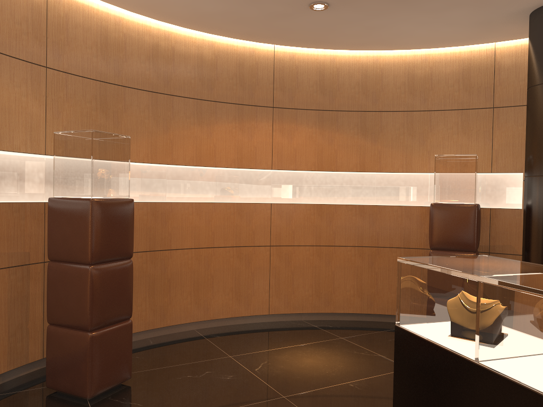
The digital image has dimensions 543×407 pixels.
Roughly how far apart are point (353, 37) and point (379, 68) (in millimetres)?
718

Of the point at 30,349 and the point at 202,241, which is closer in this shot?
the point at 30,349

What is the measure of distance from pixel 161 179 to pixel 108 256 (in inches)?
62.9

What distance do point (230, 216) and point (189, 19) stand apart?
216cm

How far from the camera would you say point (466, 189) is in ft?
15.6

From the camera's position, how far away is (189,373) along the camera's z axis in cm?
405

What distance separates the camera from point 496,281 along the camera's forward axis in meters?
1.92

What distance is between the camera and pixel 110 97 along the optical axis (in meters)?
4.55

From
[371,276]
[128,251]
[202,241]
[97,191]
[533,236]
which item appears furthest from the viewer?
[371,276]

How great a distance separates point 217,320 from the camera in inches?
216

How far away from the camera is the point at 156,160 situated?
4.95 m

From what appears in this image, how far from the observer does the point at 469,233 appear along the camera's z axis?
4.72 meters

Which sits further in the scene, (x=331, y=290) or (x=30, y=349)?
(x=331, y=290)

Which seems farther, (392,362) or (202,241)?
(202,241)

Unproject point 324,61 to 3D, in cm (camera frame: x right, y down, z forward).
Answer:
(64, -174, 574)

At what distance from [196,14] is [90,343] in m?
3.17

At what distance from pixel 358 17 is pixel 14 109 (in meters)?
3.22

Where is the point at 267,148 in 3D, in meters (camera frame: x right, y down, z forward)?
(-0.05, -0.66, 5.62)

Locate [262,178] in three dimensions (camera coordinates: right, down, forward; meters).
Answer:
(-0.10, -0.30, 5.62)

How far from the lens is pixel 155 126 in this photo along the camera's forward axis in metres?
4.93

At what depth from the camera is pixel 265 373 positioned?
4081 millimetres

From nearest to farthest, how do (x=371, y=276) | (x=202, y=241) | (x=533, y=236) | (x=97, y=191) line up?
(x=97, y=191) → (x=533, y=236) → (x=202, y=241) → (x=371, y=276)

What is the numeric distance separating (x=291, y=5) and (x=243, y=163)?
1.86 m
